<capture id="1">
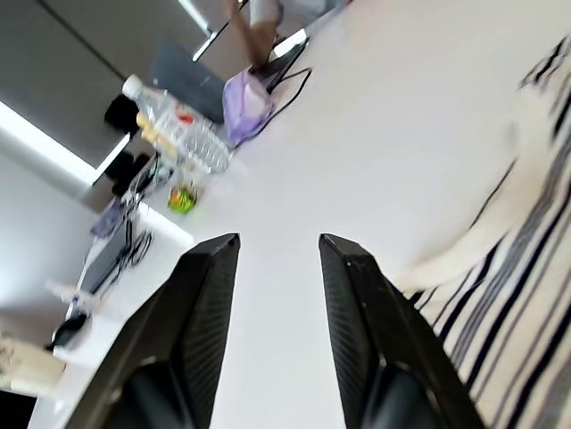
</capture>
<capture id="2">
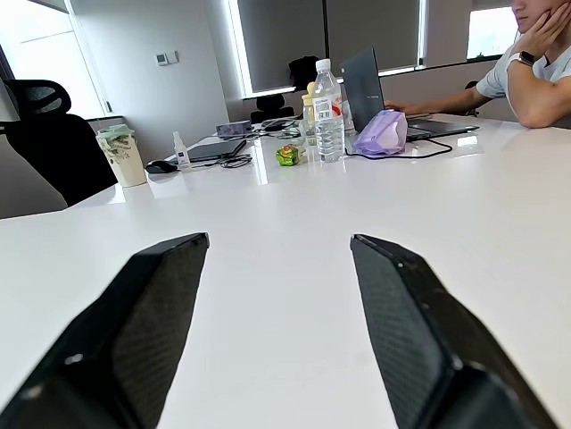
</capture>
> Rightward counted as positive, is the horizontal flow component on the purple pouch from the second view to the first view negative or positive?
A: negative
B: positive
A
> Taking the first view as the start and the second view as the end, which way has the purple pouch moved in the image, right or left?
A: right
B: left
A
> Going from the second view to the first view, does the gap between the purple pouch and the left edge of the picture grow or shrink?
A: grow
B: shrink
B
